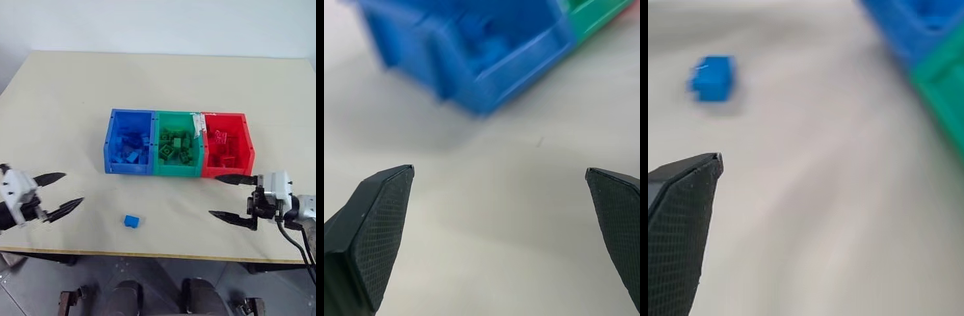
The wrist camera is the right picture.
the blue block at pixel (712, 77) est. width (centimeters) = 2.7
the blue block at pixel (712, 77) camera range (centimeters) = 25.6
